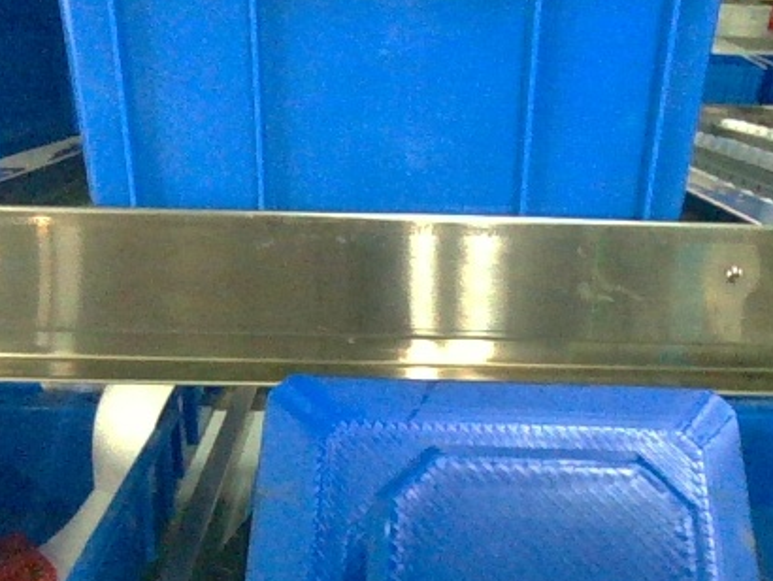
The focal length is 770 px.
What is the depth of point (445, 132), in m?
0.375
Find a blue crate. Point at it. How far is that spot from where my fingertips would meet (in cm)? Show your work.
Where the fingertips would meet: at (472, 526), depth ≈ 10.0 cm
Blue crate: at (289, 46), depth ≈ 35.5 cm
Ahead = object depth − fingertip depth = 35.5 − 10.0 = 25.5 cm
Right of the fingertips ≈ -6.3 cm
Down from the fingertips ≈ -16.7 cm
Straight-line distance = √(ahead² + right² + down²) = √(25.5² + (-6.3)² + (-16.7)²) = 31.1 cm
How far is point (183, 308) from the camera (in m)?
0.354
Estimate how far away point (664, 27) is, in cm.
35.7
